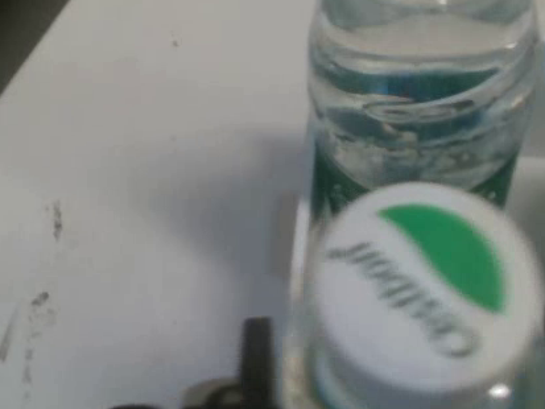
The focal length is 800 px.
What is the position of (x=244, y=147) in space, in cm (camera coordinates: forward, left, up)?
(34.7, 1.2, 2.5)

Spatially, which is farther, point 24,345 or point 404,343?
point 24,345

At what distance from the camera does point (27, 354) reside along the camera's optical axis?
31.8cm

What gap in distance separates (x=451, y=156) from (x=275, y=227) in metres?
0.131

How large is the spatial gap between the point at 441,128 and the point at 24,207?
0.213 m

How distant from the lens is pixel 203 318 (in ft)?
1.030

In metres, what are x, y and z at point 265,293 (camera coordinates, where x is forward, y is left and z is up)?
(0.315, 0.003, -0.035)

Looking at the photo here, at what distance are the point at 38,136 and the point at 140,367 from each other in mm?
123

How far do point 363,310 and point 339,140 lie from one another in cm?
11.1

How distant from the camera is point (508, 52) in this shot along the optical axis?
0.614 ft

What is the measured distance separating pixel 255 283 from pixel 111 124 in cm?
10.4

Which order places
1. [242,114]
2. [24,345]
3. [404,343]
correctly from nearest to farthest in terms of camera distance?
[404,343] → [24,345] → [242,114]

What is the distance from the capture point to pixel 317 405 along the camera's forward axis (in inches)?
5.40

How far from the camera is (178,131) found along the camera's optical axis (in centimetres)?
35.5

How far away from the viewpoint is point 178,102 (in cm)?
36.2

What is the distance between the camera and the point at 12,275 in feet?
1.097

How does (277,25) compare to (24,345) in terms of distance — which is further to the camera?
(277,25)

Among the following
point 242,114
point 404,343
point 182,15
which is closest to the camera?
point 404,343

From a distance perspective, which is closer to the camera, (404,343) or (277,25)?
(404,343)

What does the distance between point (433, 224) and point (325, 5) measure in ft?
0.308

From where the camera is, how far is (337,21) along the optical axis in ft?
0.618

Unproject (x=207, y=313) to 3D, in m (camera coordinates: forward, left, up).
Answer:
(0.315, 0.026, -0.043)

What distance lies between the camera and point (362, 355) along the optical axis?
0.358ft
